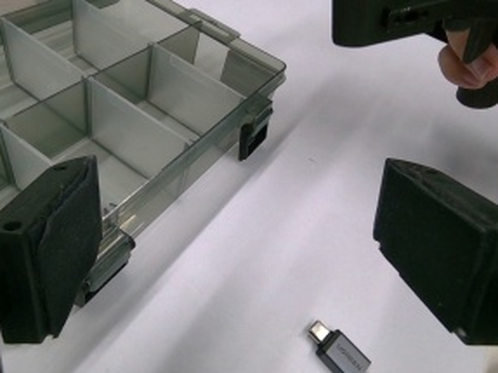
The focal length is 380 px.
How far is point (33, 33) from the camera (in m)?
0.219
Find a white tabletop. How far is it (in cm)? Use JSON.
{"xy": [332, 188], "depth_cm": 23.1}
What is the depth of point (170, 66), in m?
0.213
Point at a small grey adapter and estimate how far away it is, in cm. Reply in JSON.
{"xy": [340, 356], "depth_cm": 15.7}
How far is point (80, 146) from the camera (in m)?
0.205
